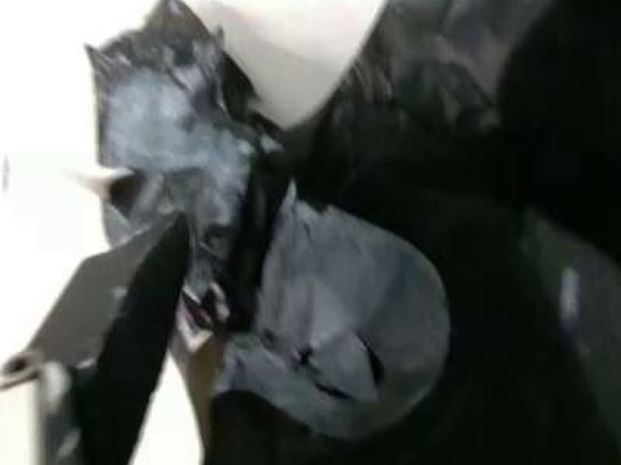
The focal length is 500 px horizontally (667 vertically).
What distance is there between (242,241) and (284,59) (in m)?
0.046

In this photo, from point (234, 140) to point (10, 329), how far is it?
0.174 m

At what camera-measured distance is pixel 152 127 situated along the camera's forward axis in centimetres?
14.6

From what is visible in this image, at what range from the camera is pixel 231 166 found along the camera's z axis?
13.9 centimetres

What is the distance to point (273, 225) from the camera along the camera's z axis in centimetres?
14.4

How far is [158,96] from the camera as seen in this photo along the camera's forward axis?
0.479ft

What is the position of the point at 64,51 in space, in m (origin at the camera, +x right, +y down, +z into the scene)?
(-0.089, -0.049, 0.180)

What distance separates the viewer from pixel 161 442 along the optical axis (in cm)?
23.8

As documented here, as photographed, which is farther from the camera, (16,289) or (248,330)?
(16,289)

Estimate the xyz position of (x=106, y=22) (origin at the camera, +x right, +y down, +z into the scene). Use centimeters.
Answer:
(-7.0, -5.4, 17.1)

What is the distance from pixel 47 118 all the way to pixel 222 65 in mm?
93

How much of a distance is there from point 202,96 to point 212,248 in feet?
0.105

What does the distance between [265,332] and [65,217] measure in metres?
0.107

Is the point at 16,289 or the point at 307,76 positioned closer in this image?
the point at 307,76

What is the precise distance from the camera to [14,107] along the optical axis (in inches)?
7.72

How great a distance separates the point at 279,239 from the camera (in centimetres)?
14.6

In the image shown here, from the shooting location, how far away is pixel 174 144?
144 millimetres

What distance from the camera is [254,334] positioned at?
15.2cm

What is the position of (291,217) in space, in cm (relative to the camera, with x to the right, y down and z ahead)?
(-0.6, -0.3, 14.4)
